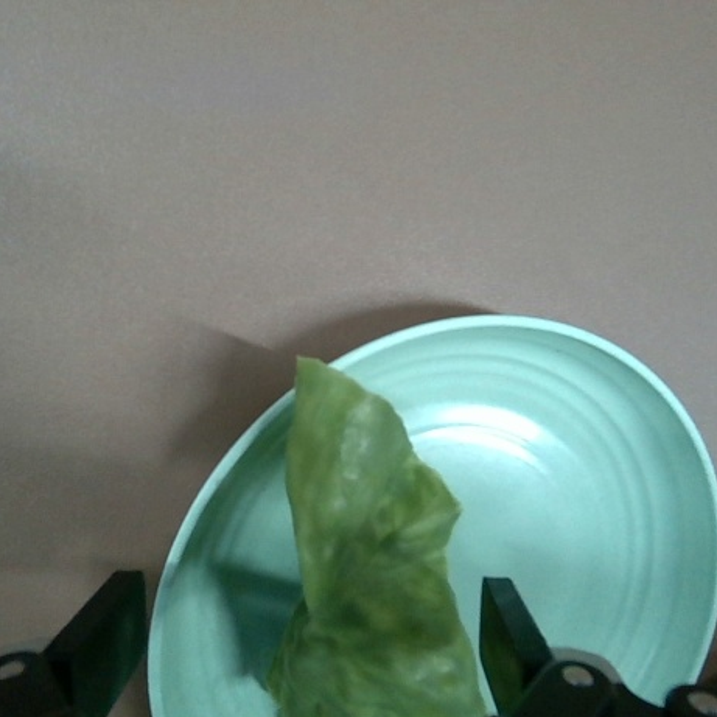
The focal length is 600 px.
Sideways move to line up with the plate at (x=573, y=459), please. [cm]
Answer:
right: 8.9 cm
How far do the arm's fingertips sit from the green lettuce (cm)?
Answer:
2.4 cm
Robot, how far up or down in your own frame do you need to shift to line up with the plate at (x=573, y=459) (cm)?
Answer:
up: 2.9 cm
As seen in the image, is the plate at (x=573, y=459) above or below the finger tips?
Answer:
above
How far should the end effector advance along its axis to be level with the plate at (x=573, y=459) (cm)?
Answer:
5.3 cm
